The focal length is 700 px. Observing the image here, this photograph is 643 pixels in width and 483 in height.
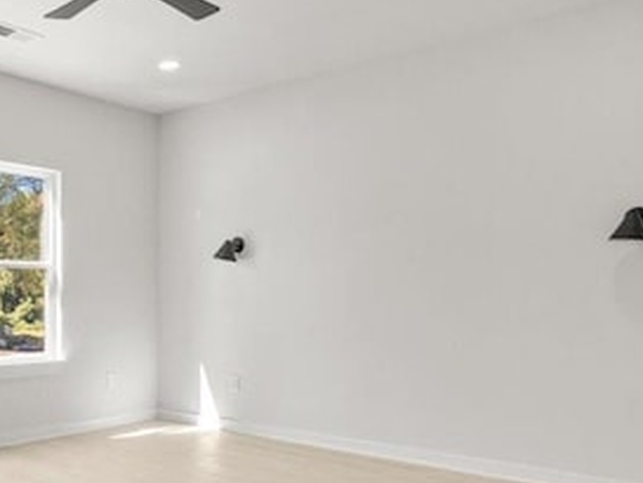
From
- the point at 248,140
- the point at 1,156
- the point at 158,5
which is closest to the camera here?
the point at 158,5

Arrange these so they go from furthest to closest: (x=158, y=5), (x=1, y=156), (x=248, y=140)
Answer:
(x=248, y=140) > (x=1, y=156) > (x=158, y=5)

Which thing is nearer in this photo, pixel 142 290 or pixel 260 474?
pixel 260 474

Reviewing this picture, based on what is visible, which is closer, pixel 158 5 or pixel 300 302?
pixel 158 5

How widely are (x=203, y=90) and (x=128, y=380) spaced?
260 centimetres

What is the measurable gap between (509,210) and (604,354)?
1017 mm

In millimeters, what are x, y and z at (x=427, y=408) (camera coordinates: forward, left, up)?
(4968, -677, -1153)

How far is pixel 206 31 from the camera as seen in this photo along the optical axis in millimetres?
4501

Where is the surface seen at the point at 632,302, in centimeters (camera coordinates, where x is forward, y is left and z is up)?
(442, -168, -37)

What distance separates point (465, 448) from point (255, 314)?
1899 mm

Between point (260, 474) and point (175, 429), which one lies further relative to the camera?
point (175, 429)

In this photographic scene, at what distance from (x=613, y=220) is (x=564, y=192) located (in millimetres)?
319

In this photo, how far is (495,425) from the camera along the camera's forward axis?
4.74 meters

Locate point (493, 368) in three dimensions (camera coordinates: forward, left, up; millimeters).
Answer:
(4775, -1042, -830)

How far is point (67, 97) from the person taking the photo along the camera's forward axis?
5.60 m

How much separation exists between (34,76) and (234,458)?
3260 mm

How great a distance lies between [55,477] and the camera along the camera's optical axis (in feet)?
13.3

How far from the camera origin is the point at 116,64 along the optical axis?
4.99 m

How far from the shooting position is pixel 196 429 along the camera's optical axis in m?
5.77

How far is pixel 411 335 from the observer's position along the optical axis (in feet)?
16.6

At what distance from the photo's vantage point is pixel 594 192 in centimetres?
457

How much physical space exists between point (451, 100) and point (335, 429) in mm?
2466

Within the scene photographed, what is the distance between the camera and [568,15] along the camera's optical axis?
4.72 metres
